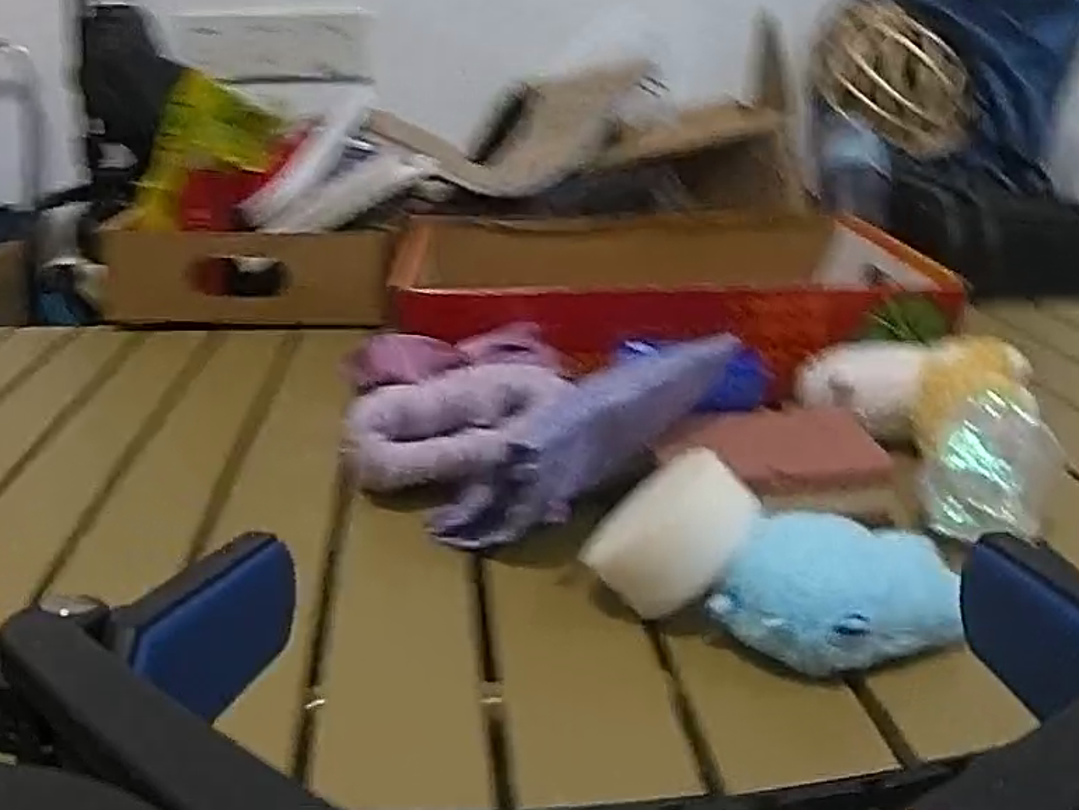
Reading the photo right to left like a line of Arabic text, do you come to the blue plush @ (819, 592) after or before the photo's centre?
Before

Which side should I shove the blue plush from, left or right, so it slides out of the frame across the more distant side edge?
Right

